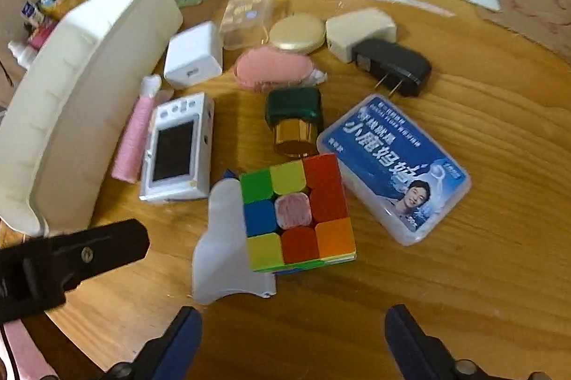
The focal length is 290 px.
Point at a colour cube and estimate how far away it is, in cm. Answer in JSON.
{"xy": [297, 213], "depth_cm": 14.7}
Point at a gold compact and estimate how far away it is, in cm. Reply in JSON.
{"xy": [297, 33], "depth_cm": 21.5}
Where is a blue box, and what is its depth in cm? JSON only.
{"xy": [393, 167], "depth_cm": 16.1}
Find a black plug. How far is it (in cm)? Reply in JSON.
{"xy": [393, 68], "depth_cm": 18.2}
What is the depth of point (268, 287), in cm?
17.9
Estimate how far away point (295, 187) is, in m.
0.149
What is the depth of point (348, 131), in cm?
17.0
